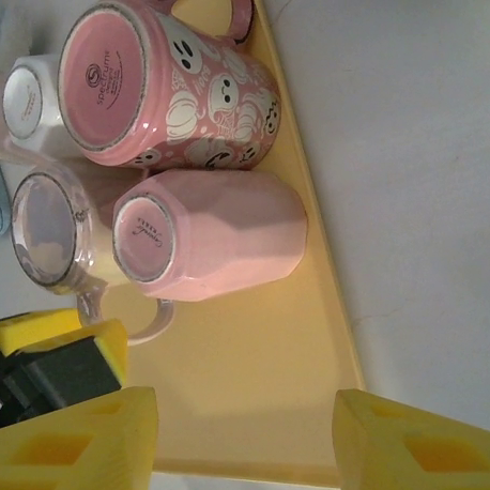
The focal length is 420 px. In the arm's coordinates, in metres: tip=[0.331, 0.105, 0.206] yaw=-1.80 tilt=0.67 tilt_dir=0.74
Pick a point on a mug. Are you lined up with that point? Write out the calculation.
Mug: at (159, 95)
Where the gripper would land, going straight down: (417, 284)
Gap right in the image ≈ -0.100 m
Gap up in the image ≈ 0.099 m
Image right, in the arm's axes = (cos(yaw), sin(yaw)) = (cos(-1.80), sin(-1.80)) = (-0.227, -0.974)
Image up, in the arm's axes = (-sin(yaw), cos(yaw)) = (0.974, -0.227)
Move = gap right × image right + gap up × image up = -0.100 × (-0.227, -0.974) + 0.099 × (0.974, -0.227) = (0.119, 0.075) m
Goal = tip + move = (0.331, 0.105) + (0.119, 0.075) = (0.450, 0.180) m
Length of the move = √(0.119² + 0.075²) = 0.141 m
Lined up (within 0.02 m)? 0.141 ≥ 0.02, so no
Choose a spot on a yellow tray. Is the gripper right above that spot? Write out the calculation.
Yellow tray: at (249, 366)
Where the gripper would land, going straight down: (417, 284)
Gap right in the image ≈ -0.119 m
Gap up in the image ≈ -0.076 m
Image right, in the arm's axes = (cos(yaw), sin(yaw)) = (cos(-1.80), sin(-1.80)) = (-0.227, -0.974)
Image up, in the arm's axes = (-sin(yaw), cos(yaw)) = (0.974, -0.227)
Move = gap right × image right + gap up × image up = -0.119 × (-0.227, -0.974) + (-0.076) × (0.974, -0.227) = (-0.047, 0.133) m
Goal = tip + move = (0.331, 0.105) + (-0.047, 0.133) = (0.284, 0.238) m
Length of the move = √((-0.047)² + 0.133²) = 0.141 m
Lined up (within 0.02 m)? 0.141 ≥ 0.02, so no
